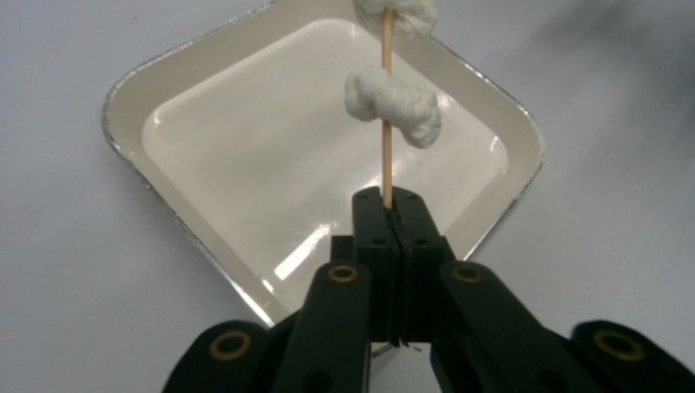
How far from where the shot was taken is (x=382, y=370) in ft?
0.42

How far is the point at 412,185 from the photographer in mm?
162

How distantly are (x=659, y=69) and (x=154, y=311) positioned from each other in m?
0.32

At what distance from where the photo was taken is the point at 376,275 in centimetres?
7.8

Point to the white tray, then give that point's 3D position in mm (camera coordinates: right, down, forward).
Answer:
(164, 90), at (-82, -48, 158)

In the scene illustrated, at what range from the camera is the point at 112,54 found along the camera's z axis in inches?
6.80

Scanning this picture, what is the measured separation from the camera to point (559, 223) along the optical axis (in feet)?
0.55

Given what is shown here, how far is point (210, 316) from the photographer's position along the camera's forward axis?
12.8 centimetres

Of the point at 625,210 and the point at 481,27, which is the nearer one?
the point at 625,210

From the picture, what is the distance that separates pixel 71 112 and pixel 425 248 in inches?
6.57

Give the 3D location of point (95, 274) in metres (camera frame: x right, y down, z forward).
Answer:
(-0.092, 0.028, 0.128)

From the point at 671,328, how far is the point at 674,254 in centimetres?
3.8

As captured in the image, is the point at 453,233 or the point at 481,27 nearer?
the point at 453,233

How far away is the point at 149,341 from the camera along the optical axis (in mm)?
121

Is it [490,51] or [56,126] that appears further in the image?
[490,51]

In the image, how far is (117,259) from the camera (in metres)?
0.13

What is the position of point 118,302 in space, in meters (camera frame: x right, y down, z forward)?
(-0.081, 0.037, 0.125)

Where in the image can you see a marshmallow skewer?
(386,107)

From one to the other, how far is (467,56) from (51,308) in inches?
9.07
